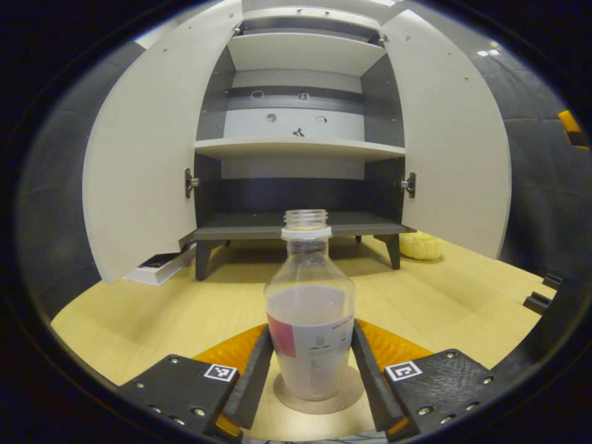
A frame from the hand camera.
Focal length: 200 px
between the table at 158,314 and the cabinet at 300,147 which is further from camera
cabinet
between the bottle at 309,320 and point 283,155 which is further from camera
point 283,155
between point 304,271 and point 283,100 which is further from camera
point 283,100
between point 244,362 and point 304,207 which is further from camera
point 304,207
